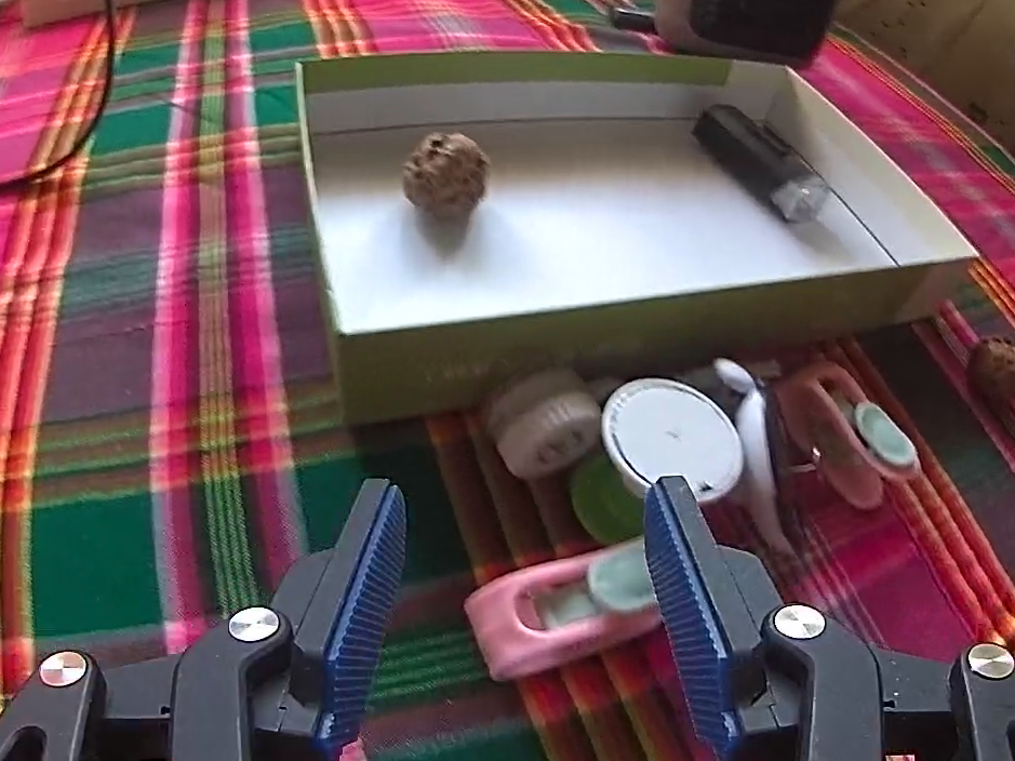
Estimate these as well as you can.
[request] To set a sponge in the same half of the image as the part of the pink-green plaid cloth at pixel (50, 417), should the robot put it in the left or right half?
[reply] left
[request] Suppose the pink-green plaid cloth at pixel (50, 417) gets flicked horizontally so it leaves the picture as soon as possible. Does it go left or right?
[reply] left
